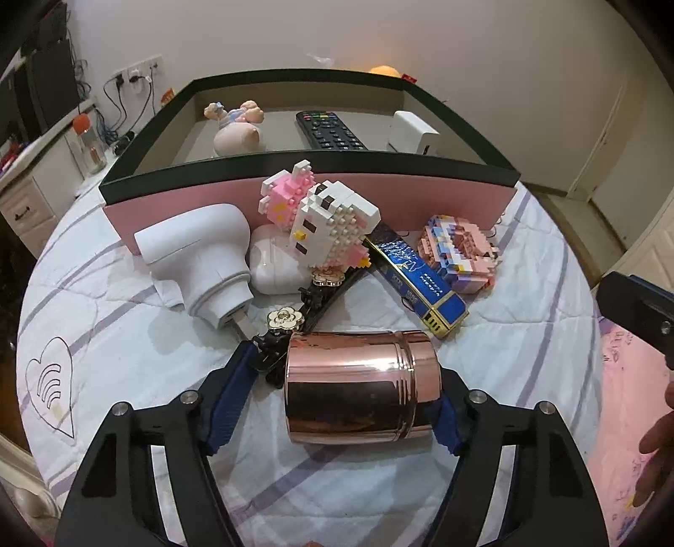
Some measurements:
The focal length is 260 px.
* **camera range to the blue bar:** 0.135 m
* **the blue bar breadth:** 0.024 m
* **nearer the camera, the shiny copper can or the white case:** the shiny copper can
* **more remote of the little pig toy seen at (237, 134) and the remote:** the remote
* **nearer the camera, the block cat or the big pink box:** the block cat
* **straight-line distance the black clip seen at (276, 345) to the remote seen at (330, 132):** 0.190 m
